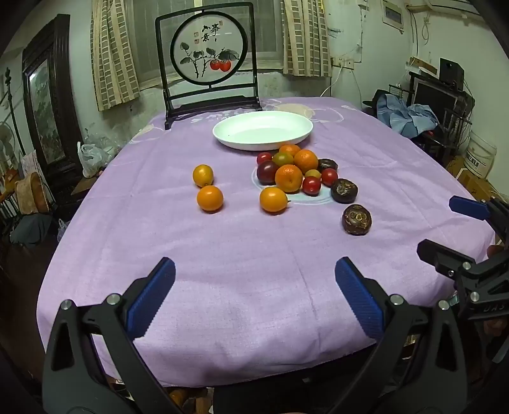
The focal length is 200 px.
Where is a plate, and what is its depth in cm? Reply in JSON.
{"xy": [262, 130], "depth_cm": 51.6}
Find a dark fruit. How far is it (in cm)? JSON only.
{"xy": [356, 216], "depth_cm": 23.3}
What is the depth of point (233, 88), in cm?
64.2
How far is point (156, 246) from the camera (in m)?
0.235
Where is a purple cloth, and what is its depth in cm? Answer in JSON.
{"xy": [255, 303], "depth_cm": 16.7}
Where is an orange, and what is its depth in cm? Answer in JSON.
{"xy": [289, 175], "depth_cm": 29.2}
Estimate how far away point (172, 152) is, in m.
0.444
